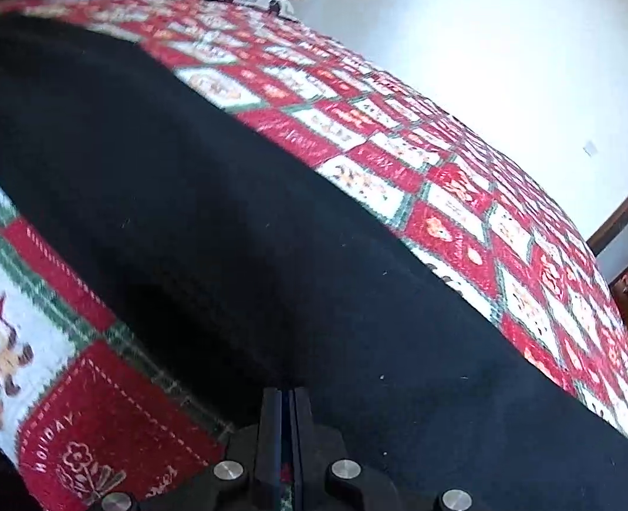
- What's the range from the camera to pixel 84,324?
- 5.0 in
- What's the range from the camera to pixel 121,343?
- 5.1 in
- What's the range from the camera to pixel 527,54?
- 68.5 in
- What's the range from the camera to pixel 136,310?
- 5.5 in
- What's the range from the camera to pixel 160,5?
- 23.5 in
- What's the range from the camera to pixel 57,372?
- 4.3 in
